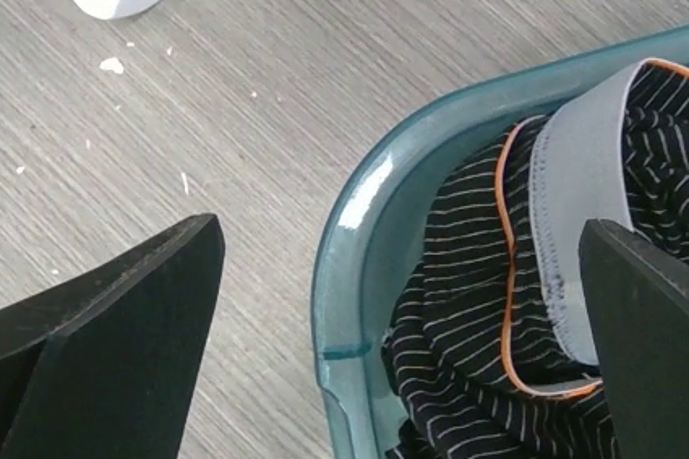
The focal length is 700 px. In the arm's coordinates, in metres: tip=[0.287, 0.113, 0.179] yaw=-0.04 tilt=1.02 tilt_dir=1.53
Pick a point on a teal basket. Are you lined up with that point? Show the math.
Teal basket: pixel (355, 240)
Where the gripper would land if lowered vertically: (399, 241)
Offset right in the image: about -0.015 m
Offset up in the image: about 0.000 m
Image right, in the arm's axes = (cos(yaw), sin(yaw)) = (cos(-0.04), sin(-0.04)) = (0.999, -0.040)
Image up, in the arm's axes = (-sin(yaw), cos(yaw)) = (0.040, 0.999)
Move = offset right * image right + offset up * image up = -0.015 * (0.999, -0.040) + 0.000 * (0.040, 0.999) = (-0.015, 0.001) m
Target = tip + move = (0.287, 0.113) + (-0.015, 0.001) = (0.272, 0.114) m
Distance to move = sqrt((-0.015)^2 + 0.001^2) = 0.015 m
Lined up (within 0.02 m)? 0.015 < 0.02, so yes
